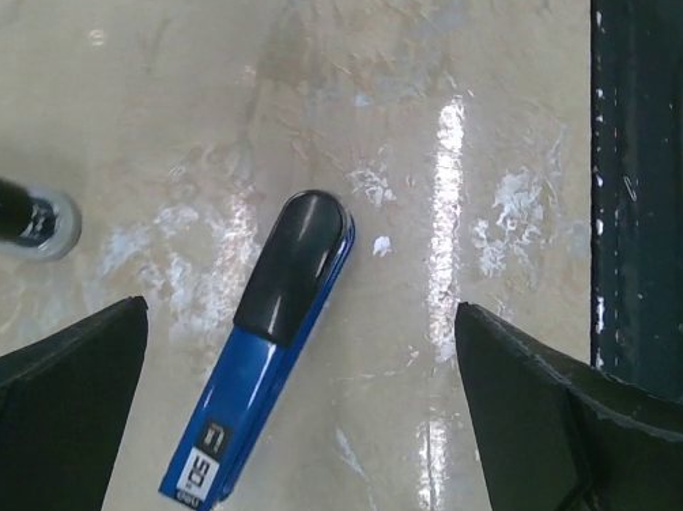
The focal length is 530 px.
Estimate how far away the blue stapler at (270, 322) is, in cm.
21.9
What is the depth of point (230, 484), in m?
0.23
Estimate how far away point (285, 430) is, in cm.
25.6
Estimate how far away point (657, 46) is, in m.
0.28
